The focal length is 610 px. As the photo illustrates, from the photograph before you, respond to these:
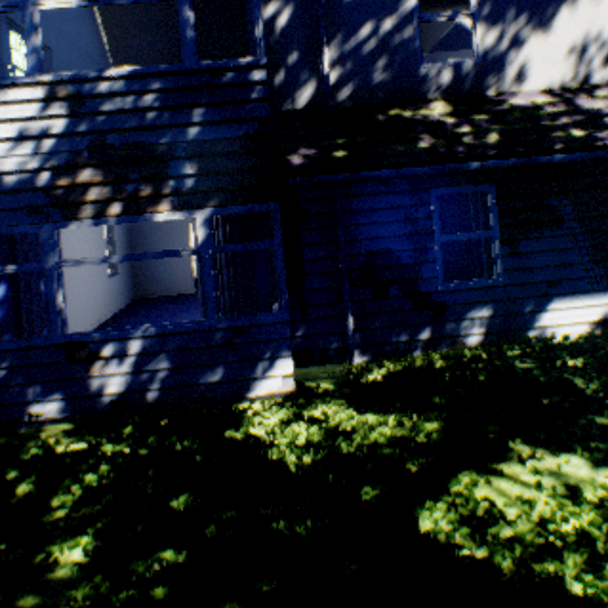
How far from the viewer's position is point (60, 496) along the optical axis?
21.8 ft

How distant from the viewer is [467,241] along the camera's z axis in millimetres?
9883

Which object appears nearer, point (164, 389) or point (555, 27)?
point (164, 389)

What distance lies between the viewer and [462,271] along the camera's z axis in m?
9.99

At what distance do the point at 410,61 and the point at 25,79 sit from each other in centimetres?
565

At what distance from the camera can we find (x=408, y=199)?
945cm

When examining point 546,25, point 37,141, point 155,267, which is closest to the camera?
point 37,141

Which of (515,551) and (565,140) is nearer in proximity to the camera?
(515,551)

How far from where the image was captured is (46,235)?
26.4 feet

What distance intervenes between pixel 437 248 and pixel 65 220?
5505 mm

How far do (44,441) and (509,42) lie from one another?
877 cm

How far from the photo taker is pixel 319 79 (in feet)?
29.7

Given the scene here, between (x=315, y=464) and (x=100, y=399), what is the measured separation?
3371mm

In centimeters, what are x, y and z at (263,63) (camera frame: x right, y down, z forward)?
(-55, -328, 788)

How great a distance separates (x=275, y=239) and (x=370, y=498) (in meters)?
3.69

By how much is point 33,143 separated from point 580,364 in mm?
7932

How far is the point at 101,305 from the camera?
15.5 metres

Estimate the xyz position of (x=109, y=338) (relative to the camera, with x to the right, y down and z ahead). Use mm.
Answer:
(-2604, 402, 8345)

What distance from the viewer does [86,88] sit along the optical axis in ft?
25.5

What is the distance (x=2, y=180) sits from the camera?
7.91 metres

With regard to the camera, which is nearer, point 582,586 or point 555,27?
point 582,586

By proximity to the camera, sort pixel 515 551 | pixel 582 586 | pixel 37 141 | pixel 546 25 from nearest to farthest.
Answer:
pixel 582 586 → pixel 515 551 → pixel 37 141 → pixel 546 25

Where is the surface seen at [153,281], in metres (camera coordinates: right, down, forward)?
(-4.75, -0.82, 19.33)
